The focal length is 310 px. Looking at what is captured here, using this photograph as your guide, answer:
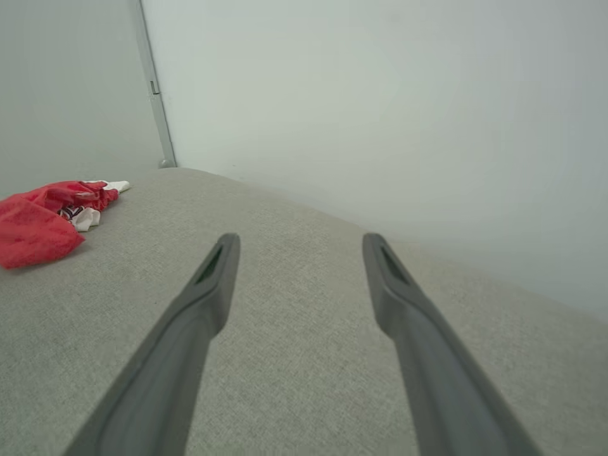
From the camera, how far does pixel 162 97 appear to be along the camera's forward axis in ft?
2.86

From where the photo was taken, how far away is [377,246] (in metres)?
0.10

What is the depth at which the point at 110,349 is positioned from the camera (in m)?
0.24

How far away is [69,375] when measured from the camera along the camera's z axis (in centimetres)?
22.3

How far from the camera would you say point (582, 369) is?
0.789 feet

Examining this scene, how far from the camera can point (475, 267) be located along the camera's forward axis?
0.52 m

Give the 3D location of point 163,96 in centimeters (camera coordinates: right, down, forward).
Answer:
(-40.7, -38.1, 87.0)

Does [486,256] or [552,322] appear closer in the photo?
[552,322]

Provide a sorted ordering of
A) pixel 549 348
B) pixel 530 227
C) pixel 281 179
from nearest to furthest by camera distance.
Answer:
pixel 549 348, pixel 530 227, pixel 281 179

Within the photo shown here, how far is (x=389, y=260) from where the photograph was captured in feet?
0.31

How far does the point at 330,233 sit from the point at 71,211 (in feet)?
1.09

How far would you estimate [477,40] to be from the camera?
0.40 m

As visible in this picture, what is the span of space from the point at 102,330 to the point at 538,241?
55.8cm

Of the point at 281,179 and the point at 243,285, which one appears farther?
the point at 281,179

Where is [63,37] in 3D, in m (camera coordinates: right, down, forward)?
(-0.532, -0.423, 0.641)

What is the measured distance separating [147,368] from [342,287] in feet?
0.85

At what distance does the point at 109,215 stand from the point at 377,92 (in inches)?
17.76

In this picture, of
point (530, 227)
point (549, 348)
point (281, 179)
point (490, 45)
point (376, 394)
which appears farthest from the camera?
point (281, 179)

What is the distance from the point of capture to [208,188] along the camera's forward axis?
523 millimetres

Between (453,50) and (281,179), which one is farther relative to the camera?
(281,179)

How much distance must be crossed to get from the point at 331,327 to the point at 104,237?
30.0cm

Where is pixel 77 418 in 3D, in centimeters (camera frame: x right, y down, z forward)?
(-15.2, 12.9, 19.8)

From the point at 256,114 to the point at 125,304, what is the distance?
1.704 feet
